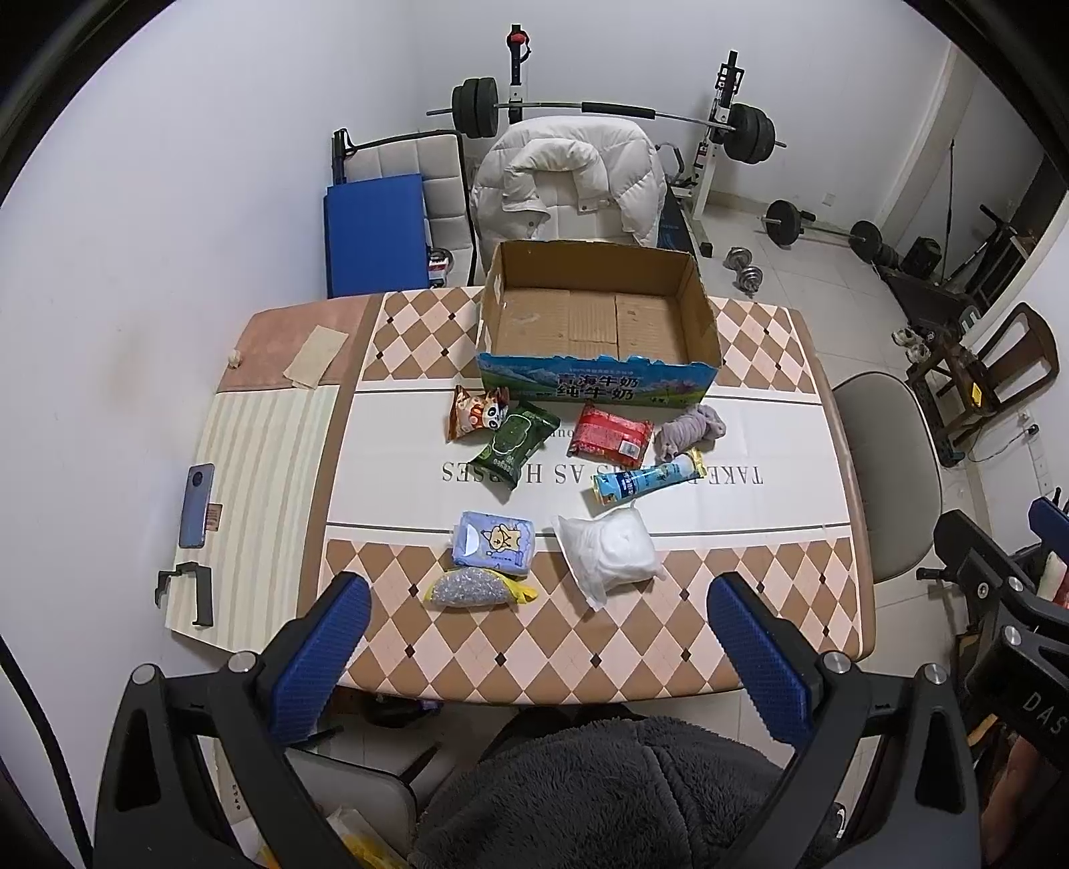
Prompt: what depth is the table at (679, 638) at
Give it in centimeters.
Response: 44.0 cm

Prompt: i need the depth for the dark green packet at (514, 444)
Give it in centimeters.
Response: 52.3 cm

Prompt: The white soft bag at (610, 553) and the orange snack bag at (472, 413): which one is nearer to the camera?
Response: the white soft bag

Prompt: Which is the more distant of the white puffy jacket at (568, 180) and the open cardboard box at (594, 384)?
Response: the white puffy jacket

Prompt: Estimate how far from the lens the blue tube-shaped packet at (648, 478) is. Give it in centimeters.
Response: 51.4 cm

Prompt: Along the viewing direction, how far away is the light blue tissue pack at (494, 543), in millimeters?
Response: 477 mm

